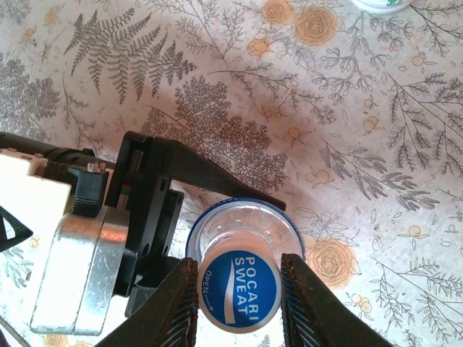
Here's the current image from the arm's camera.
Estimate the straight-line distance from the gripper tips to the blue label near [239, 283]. 5 mm.
